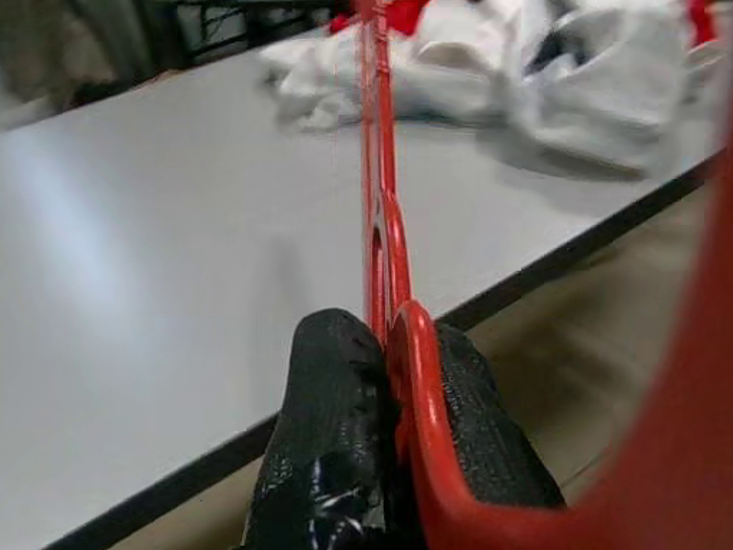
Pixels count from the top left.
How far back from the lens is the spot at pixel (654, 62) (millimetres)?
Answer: 300 mm
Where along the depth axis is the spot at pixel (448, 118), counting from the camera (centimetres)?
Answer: 41.0 cm
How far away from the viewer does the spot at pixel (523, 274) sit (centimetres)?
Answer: 25.6 cm
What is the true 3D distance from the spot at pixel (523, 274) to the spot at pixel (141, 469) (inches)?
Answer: 6.8 in
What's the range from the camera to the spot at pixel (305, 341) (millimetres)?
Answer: 82 mm
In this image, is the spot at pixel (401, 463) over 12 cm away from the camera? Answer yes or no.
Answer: No
